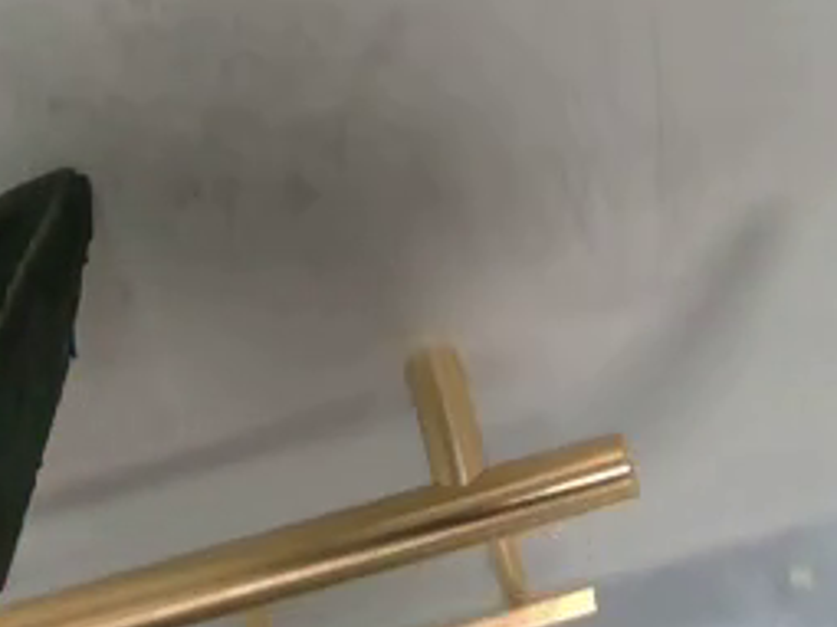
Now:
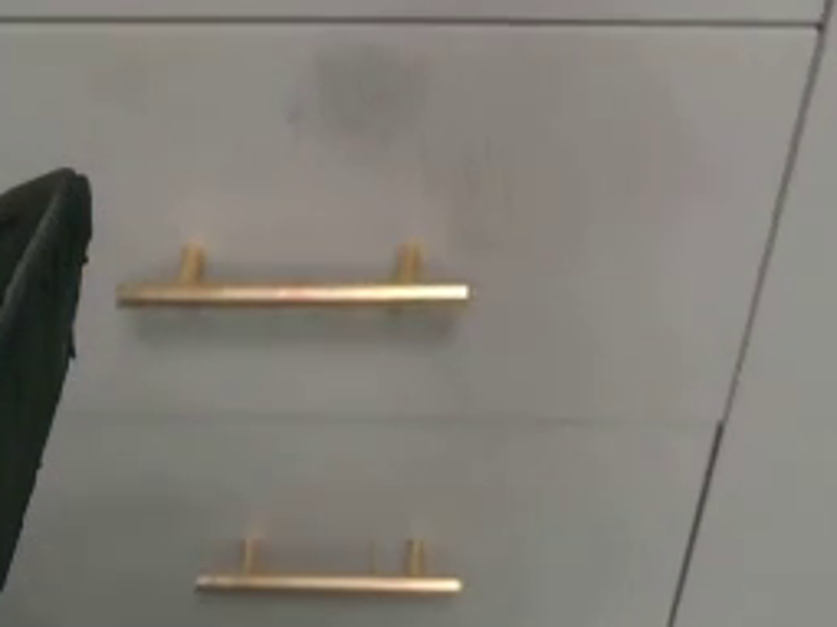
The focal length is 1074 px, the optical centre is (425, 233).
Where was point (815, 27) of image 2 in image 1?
out of view
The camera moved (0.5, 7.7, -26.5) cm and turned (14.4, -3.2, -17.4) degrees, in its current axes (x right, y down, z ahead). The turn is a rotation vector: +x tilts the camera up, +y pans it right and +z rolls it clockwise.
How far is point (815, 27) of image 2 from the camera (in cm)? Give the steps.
In image 1: out of view, so can't triangulate
Depth by eye ≈ 39.2 cm
